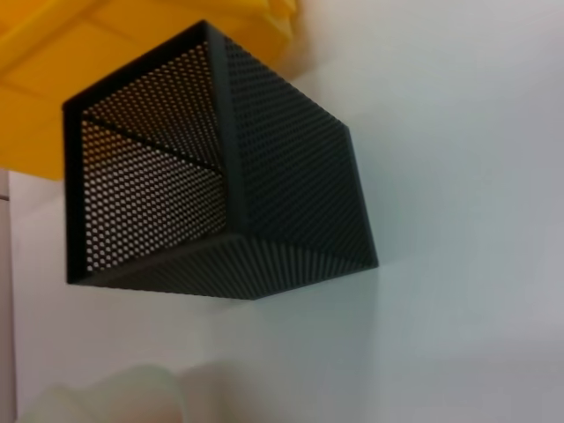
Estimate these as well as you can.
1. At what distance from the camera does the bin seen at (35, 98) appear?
0.270 m
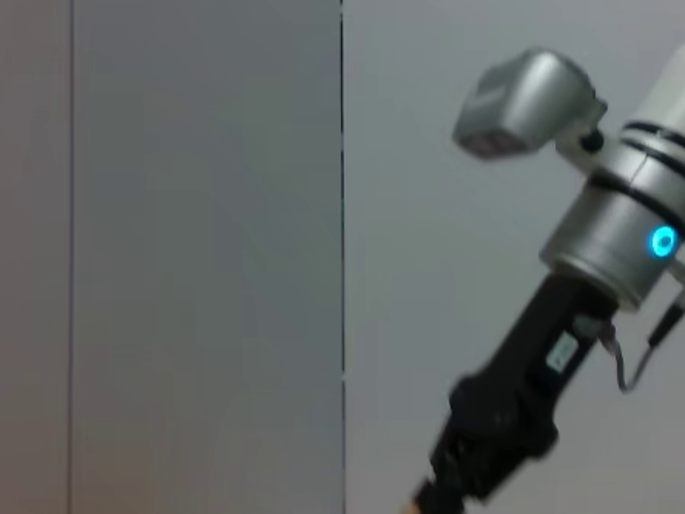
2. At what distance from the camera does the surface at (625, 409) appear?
0.865 m
